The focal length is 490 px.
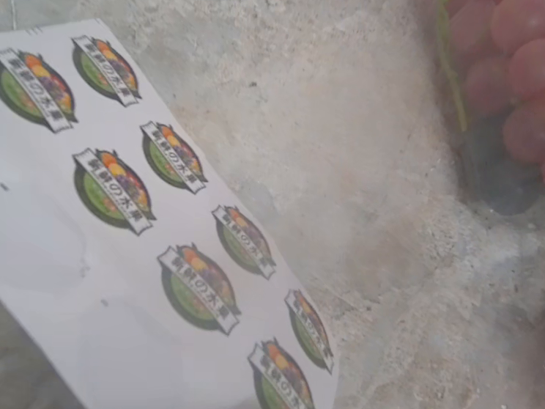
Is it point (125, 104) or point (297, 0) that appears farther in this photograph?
point (297, 0)

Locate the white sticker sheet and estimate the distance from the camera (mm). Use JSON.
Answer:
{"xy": [109, 244], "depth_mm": 94}

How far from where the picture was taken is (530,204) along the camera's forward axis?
17.3cm

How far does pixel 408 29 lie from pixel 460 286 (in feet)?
0.31

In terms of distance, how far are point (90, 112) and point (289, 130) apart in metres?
0.07

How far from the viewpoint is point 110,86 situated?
0.13 metres

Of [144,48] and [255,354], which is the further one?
[144,48]

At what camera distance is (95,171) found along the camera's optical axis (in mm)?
103

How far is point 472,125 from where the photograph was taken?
0.17 m

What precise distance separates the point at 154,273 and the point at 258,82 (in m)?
0.08

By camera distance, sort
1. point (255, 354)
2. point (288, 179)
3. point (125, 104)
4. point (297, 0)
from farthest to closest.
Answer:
point (297, 0) > point (288, 179) > point (125, 104) > point (255, 354)

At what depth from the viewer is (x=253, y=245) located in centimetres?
13.3

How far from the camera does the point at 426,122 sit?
0.18 m

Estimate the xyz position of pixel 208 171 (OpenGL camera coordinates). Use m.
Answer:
(-0.019, 0.009, -0.137)

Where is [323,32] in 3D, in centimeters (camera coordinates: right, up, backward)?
(1.7, 5.7, -17.4)

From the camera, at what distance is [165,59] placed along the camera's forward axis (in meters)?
0.14

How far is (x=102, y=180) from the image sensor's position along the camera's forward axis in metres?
0.10
